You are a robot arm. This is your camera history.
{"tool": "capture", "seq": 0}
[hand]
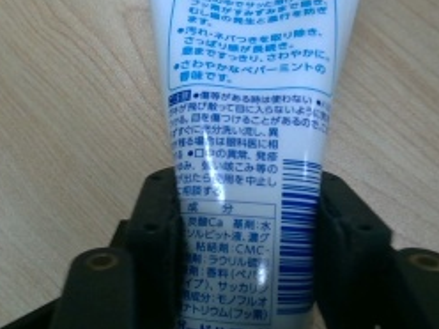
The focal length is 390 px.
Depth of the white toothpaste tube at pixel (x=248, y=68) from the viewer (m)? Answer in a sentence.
I'd say 0.084 m.
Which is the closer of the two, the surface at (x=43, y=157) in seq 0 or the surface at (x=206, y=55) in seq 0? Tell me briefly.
Closer: the surface at (x=206, y=55) in seq 0
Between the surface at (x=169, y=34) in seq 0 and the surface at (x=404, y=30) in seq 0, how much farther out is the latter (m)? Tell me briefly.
0.031 m behind.
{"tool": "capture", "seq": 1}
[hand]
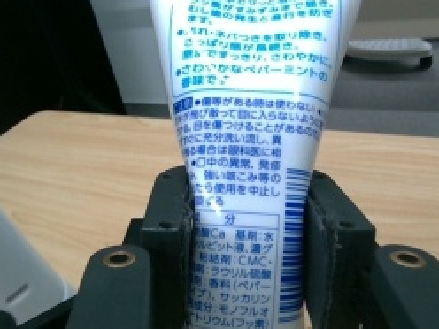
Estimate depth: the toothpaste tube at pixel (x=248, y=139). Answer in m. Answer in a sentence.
It's roughly 0.081 m from the lens.
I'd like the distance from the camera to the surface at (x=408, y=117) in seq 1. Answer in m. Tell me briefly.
1.320 m from the camera.
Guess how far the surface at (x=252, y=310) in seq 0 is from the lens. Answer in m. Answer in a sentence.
The depth is 0.077 m.
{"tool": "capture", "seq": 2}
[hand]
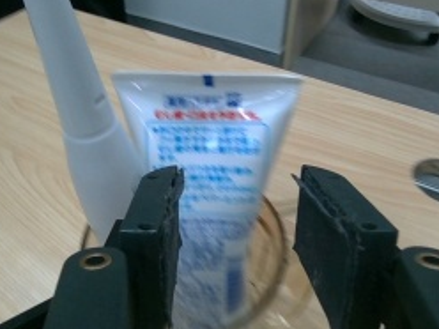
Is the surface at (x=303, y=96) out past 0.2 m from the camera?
yes
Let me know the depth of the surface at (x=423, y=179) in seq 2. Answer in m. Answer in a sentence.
It's 0.302 m away.
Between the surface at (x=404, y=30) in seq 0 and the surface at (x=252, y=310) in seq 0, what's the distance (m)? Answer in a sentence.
I get 0.096 m.
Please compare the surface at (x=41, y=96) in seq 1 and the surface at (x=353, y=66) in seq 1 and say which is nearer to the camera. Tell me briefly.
Going with the surface at (x=41, y=96) in seq 1.
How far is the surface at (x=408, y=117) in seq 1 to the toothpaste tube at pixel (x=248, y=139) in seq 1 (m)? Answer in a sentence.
It's about 1.397 m.
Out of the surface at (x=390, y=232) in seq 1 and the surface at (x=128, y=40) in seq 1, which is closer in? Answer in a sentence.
It looks like the surface at (x=390, y=232) in seq 1 is nearer.
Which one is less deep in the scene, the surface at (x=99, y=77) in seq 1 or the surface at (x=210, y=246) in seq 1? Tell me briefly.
the surface at (x=210, y=246) in seq 1
